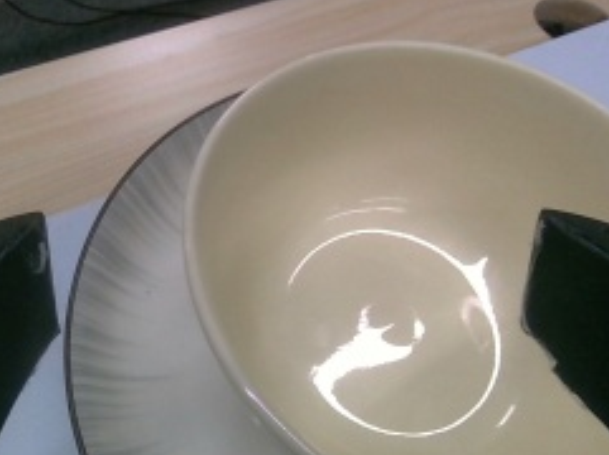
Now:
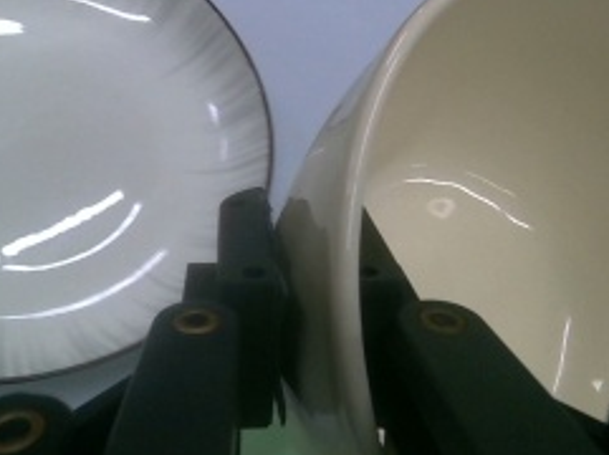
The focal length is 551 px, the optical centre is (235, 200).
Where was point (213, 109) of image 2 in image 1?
hidden
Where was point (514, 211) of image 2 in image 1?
out of view
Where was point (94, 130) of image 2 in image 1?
[459, 326]
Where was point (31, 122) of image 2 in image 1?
[390, 323]
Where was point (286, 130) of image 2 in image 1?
out of view
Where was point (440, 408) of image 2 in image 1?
on the gripper
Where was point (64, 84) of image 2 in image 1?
[414, 272]
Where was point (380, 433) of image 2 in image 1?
on the gripper
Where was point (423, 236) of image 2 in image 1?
out of view
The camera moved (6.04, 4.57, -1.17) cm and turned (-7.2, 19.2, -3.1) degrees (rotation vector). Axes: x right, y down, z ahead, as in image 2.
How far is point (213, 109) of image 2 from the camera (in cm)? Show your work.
Match in image 1: hidden, so can't triangulate
Estimated depth ≈ 21.7 cm
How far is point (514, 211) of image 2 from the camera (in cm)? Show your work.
Match in image 1: out of view, so can't triangulate
Estimated depth ≈ 13.2 cm
